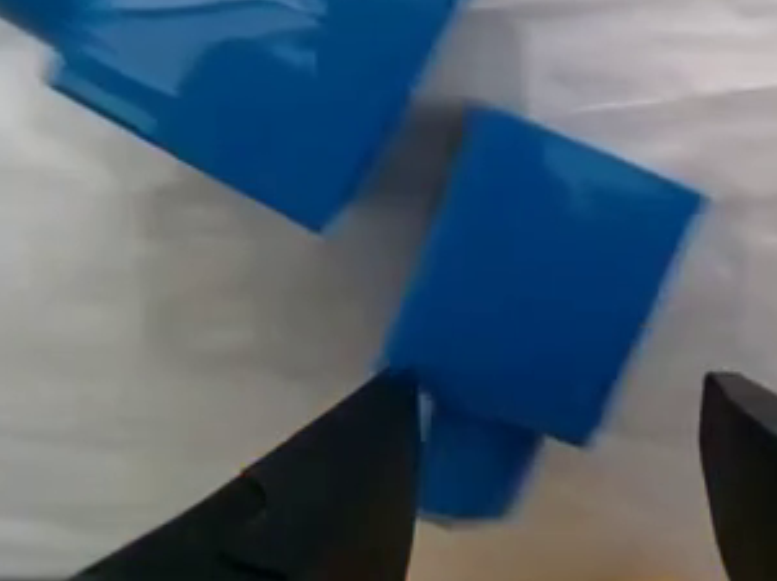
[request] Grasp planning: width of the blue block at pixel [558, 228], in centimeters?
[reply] ~2.9 centimeters
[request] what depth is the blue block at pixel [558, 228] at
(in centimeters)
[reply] ~10.7 centimeters
